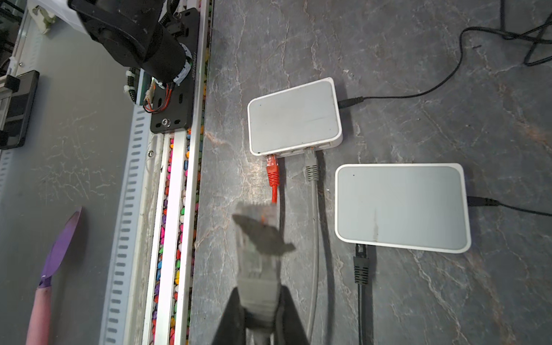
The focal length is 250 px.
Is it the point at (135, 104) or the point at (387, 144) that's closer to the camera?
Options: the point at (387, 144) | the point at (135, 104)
the point at (387, 144)

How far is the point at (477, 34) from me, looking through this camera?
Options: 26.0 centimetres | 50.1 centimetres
26.0 centimetres

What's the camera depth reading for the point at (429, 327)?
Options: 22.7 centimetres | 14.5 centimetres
22.7 centimetres

